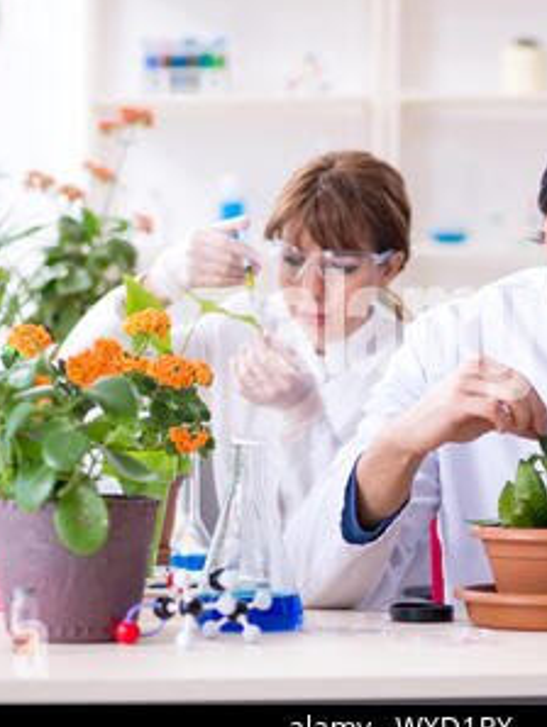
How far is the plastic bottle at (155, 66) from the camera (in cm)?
438.7
